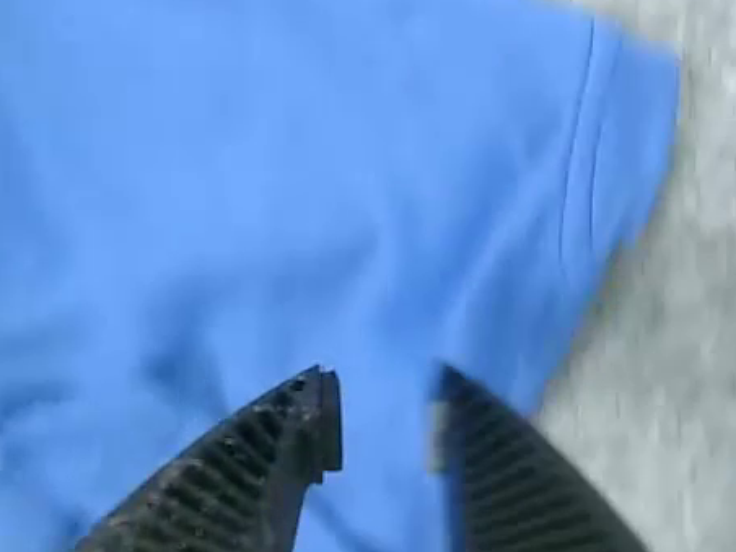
Judging by eye, pixel x=530, y=78 is twenty centimetres from the camera.
When pixel x=155, y=57 and pixel x=613, y=528 are compared by distance to the camera, the closer is pixel x=613, y=528.
From where the picture was taken, pixel x=285, y=414 is about twelve centimetres away.
From the lens, pixel x=88, y=396 is about twenty centimetres away.
In this image, the depth of pixel x=573, y=62 is roughly nineteen centimetres.
The straight-line distance between pixel x=285, y=414 and pixel x=530, y=78 is twelve centimetres.
